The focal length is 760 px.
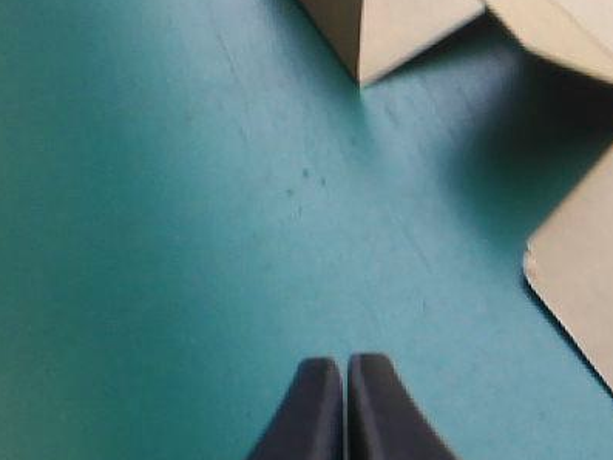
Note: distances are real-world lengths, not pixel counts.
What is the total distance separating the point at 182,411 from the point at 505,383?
12.7 centimetres

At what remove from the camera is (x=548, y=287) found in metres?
0.312

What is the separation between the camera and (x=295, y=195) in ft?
1.201

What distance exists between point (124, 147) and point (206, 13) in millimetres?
113

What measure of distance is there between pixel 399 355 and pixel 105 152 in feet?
0.640

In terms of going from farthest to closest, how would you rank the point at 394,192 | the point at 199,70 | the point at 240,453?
the point at 199,70 → the point at 394,192 → the point at 240,453

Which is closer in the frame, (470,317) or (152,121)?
(470,317)

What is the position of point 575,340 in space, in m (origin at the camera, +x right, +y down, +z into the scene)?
(0.105, 0.043, 0.296)

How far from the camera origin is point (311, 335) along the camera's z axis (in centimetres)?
31.8

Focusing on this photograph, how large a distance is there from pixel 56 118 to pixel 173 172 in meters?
0.087

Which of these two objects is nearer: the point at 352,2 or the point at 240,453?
the point at 240,453

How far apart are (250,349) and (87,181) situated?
0.138 meters

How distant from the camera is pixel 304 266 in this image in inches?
13.40

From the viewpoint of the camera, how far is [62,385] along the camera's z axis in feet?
1.060

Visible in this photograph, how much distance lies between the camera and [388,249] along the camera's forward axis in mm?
338

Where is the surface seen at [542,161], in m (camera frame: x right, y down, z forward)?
(0.111, -0.032, 0.354)

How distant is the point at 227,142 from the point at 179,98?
48 millimetres

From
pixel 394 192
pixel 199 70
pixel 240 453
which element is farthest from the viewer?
pixel 199 70

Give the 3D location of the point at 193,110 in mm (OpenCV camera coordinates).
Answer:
(-61, -65, 414)

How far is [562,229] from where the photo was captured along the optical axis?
1.076 ft

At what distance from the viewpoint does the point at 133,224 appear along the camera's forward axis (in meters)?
0.370

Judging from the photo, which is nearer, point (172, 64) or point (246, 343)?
point (246, 343)

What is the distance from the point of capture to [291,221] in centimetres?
35.7
